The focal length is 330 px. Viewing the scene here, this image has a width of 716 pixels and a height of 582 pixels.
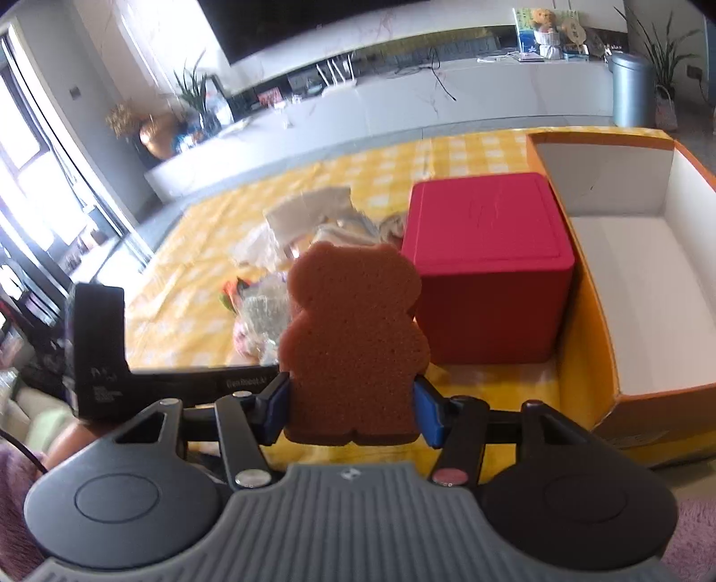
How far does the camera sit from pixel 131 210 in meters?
2.125

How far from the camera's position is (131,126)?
5.708ft

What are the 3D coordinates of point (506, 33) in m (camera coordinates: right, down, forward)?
(0.811, -1.431, 1.217)

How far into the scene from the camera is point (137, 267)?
1817 mm

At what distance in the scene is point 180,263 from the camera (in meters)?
0.579

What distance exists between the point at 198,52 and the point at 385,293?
88.68 inches

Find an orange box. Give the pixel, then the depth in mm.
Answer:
(581, 314), 176 mm

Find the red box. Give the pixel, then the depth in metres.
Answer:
(487,269), 0.192 metres

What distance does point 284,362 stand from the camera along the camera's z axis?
0.129m

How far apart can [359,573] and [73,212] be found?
3.557 metres

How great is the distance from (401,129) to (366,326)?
68.00 inches

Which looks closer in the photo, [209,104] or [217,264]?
[217,264]

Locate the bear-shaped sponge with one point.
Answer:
(354,340)

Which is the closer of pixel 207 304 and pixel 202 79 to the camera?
pixel 207 304

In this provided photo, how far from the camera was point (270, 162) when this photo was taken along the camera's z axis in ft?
6.140

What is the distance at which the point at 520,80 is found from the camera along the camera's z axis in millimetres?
1216

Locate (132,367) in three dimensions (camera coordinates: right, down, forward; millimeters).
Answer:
(-342, 102, 428)

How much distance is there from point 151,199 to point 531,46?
2811 millimetres

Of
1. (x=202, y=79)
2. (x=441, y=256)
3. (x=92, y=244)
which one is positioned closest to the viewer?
(x=441, y=256)

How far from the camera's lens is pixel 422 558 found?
0.039m
